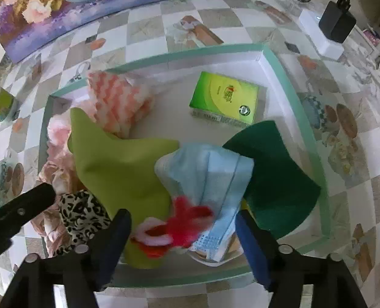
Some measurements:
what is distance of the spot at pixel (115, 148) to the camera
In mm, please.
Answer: ~138mm
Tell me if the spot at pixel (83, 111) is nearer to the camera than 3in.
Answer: nope
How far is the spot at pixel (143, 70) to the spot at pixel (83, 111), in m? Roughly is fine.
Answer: ~0.10m
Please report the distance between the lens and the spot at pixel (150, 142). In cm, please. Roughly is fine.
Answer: ~17cm
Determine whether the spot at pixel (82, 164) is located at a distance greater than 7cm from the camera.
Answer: yep
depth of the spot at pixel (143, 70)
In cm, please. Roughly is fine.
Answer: ~20cm
